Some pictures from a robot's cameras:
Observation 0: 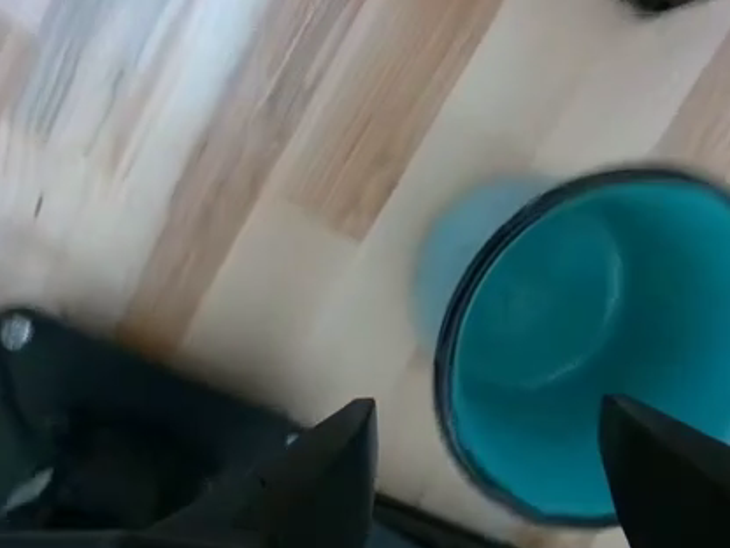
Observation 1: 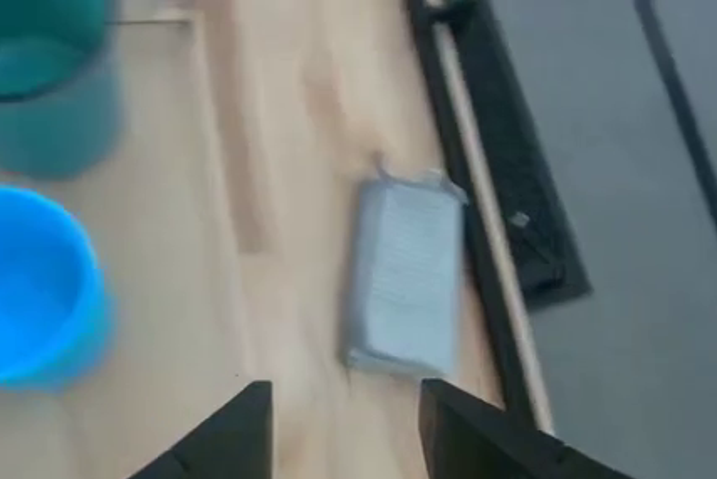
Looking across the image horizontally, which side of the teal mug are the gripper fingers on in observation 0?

left

